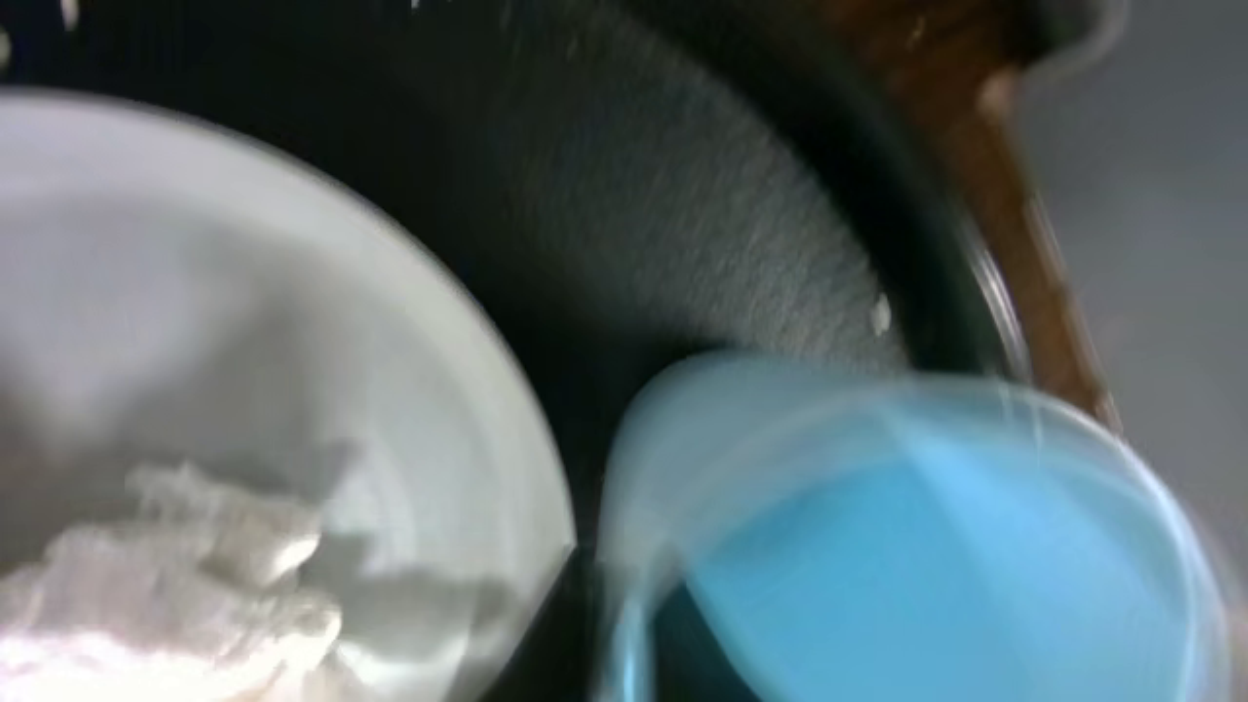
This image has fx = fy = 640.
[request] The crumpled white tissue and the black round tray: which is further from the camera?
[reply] The black round tray.
